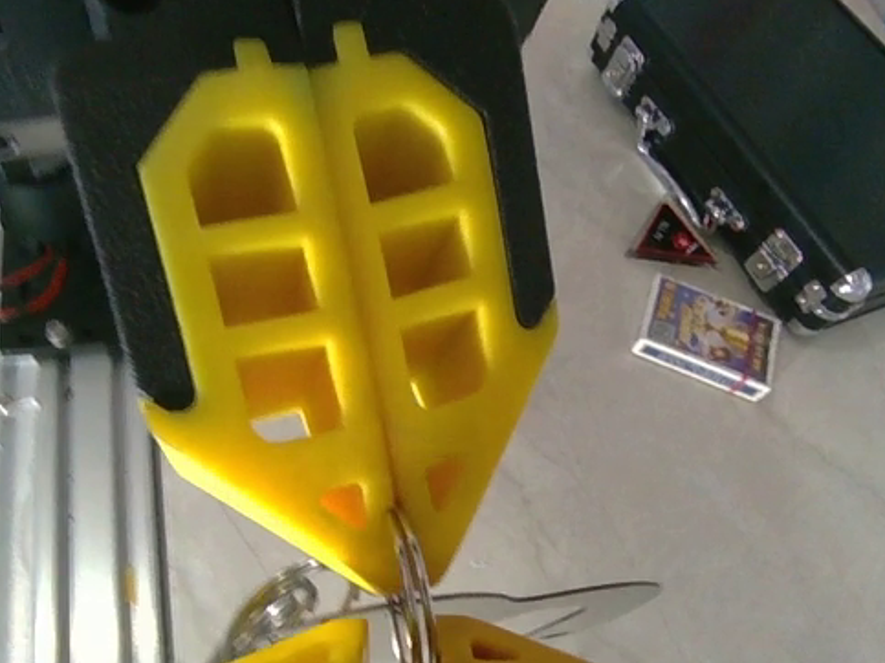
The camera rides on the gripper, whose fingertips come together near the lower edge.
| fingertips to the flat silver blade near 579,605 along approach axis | 9 in |
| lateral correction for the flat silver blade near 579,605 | right |
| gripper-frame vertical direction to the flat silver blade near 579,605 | down |
